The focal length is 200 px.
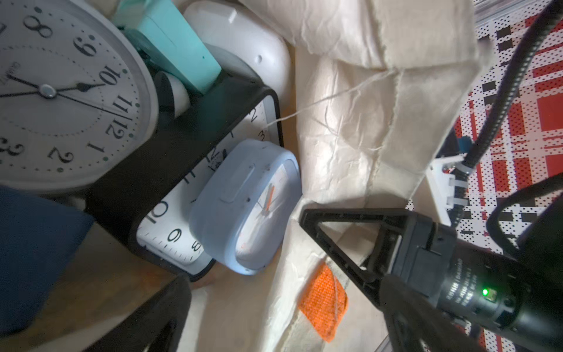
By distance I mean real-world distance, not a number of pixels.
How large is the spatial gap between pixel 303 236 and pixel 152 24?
174 mm

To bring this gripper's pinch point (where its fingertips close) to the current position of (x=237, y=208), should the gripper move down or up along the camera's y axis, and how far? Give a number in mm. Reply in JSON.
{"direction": "up", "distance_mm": 30}

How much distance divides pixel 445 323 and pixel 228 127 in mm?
147

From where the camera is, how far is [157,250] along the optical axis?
0.135 metres

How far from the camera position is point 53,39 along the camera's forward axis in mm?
104

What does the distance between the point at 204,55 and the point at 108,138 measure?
0.088 metres

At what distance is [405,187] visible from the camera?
144 millimetres

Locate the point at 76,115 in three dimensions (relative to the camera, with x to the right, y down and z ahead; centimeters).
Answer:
(-12.0, -3.2, 11.4)

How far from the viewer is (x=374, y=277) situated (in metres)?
0.135

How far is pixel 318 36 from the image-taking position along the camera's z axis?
10.5 cm

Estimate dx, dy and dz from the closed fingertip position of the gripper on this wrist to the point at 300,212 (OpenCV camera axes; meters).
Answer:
(0.013, -0.021, 0.068)

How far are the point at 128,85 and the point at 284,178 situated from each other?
12.1 cm

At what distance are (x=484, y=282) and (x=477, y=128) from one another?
546mm

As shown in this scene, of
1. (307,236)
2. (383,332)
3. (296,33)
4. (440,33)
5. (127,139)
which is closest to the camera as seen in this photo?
(440,33)

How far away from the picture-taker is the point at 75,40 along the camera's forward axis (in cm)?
11.0

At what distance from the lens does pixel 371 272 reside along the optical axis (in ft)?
0.450

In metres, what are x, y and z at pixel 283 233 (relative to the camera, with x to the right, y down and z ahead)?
(-0.001, 0.048, 0.171)

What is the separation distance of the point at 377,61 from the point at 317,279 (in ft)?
0.542

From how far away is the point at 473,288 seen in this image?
0.129m

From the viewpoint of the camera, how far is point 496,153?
18.61 inches

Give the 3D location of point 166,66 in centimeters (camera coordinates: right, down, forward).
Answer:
(-8.8, -7.5, 14.8)

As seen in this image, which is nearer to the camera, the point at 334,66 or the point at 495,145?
the point at 334,66

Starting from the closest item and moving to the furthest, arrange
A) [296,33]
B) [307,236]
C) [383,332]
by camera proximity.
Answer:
[296,33], [307,236], [383,332]

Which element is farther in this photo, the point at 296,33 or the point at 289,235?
the point at 289,235

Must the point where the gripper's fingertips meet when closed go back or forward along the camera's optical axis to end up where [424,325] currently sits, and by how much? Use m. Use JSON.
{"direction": "back", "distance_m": 0.028}

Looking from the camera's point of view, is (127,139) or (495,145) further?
(495,145)

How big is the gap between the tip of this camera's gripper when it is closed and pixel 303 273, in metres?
0.080
